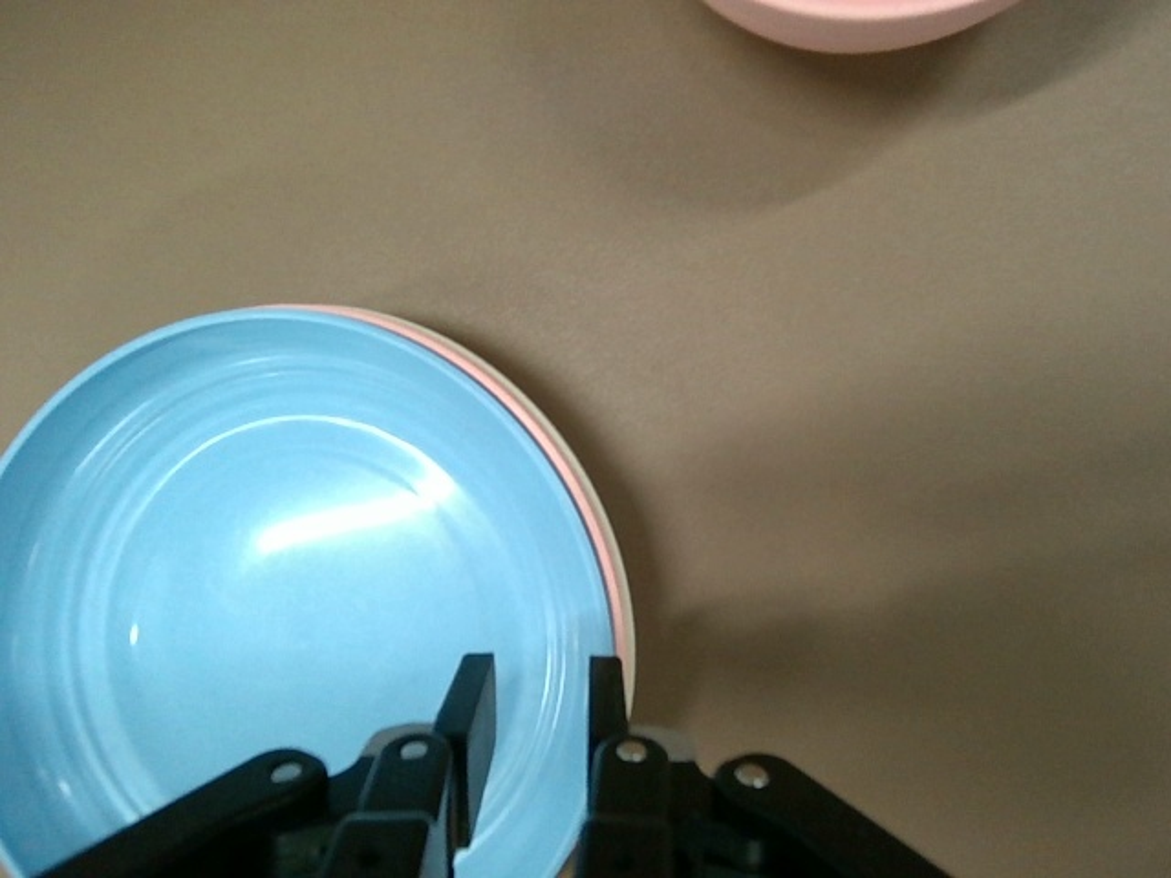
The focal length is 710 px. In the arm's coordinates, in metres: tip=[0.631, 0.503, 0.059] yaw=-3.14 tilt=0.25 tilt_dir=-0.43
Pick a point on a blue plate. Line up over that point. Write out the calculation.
Blue plate: pixel (275, 586)
Spot straight below the gripper: (580, 651)
Error right in the picture ~ -0.102 m
Error up in the picture ~ 0.013 m
Picture right, in the arm's axes = (cos(yaw), sin(yaw)) = (cos(-3.14), sin(-3.14)) = (-1.000, -0.002)
Picture up, in the arm's axes = (-sin(yaw), cos(yaw)) = (0.002, -1.000)
Move = error right * picture right + error up * picture up = -0.102 * (-1.000, -0.002) + 0.013 * (0.002, -1.000) = (0.102, -0.013) m
Target = tip + move = (0.631, 0.503) + (0.102, -0.013) = (0.733, 0.490) m
Distance to move = sqrt(0.102**2 + (-0.013)**2) = 0.103 m
Lined up to begin with (within 0.02 m)? 0.103 >= 0.02, so no
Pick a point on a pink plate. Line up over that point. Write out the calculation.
Pink plate: pixel (544, 441)
Spot straight below the gripper: (580, 651)
Error right in the picture ~ -0.006 m
Error up in the picture ~ 0.059 m
Picture right, in the arm's axes = (cos(yaw), sin(yaw)) = (cos(-3.14), sin(-3.14)) = (-1.000, -0.002)
Picture up, in the arm's axes = (-sin(yaw), cos(yaw)) = (0.002, -1.000)
Move = error right * picture right + error up * picture up = -0.006 * (-1.000, -0.002) + 0.059 * (0.002, -1.000) = (0.006, -0.059) m
Target = tip + move = (0.631, 0.503) + (0.006, -0.059) = (0.637, 0.444) m
Distance to move = sqrt(0.006**2 + (-0.059)**2) = 0.059 m
Lined up to begin with (within 0.02 m)? 0.059 >= 0.02, so no
